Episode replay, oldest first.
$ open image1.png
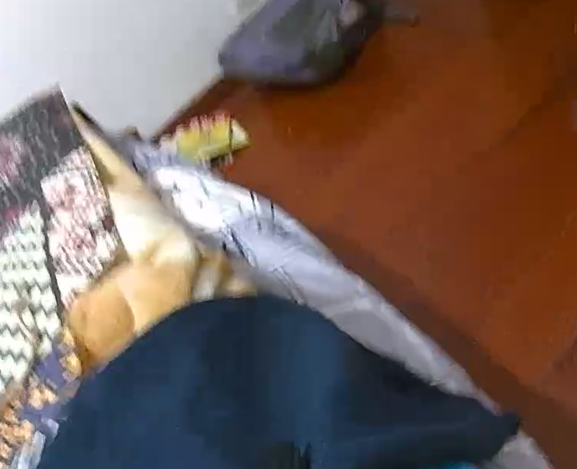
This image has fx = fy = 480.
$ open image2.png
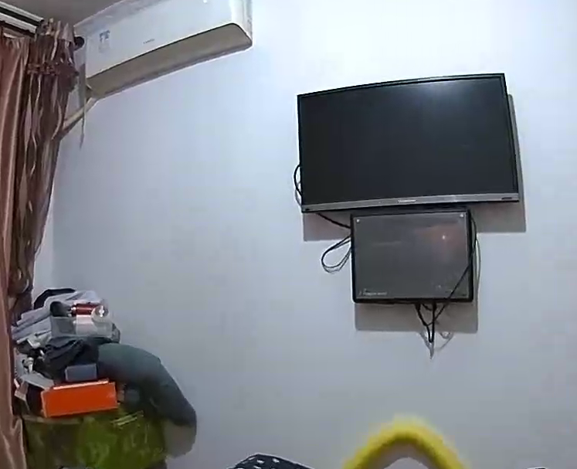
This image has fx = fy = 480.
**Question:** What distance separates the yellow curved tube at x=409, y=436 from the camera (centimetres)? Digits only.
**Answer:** 144.9

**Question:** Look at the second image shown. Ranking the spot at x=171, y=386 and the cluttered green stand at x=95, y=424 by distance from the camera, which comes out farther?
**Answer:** spot at x=171, y=386

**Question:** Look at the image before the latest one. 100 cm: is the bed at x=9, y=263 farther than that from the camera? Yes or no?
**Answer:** no

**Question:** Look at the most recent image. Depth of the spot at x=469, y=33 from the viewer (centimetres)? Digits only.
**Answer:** 153.0

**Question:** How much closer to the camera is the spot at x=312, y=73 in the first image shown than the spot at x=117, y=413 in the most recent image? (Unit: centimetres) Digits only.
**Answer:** 39.7

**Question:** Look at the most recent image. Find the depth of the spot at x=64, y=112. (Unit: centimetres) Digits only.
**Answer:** 228.7

